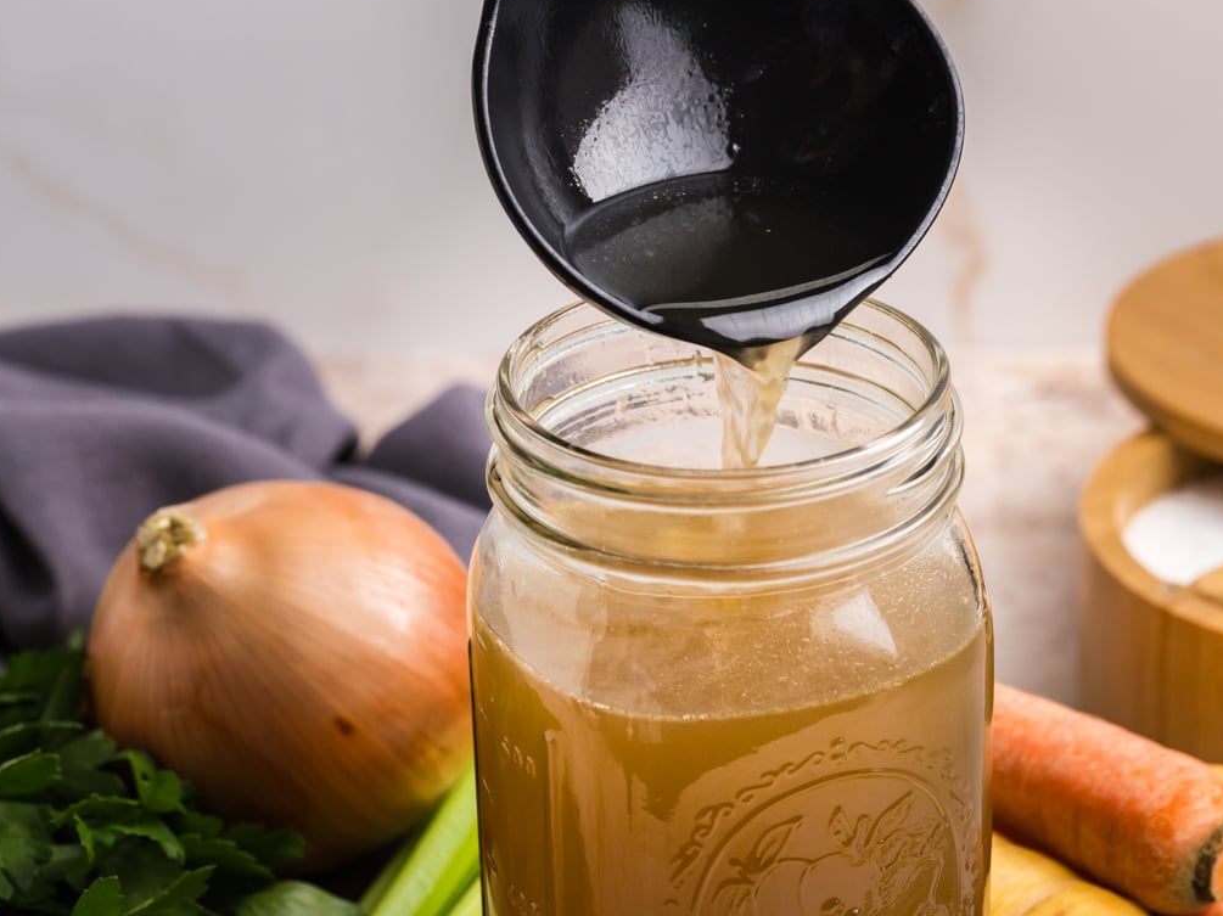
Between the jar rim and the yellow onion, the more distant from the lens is the yellow onion.
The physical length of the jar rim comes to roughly 6.8 cm.
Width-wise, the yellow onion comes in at 7.6 cm.
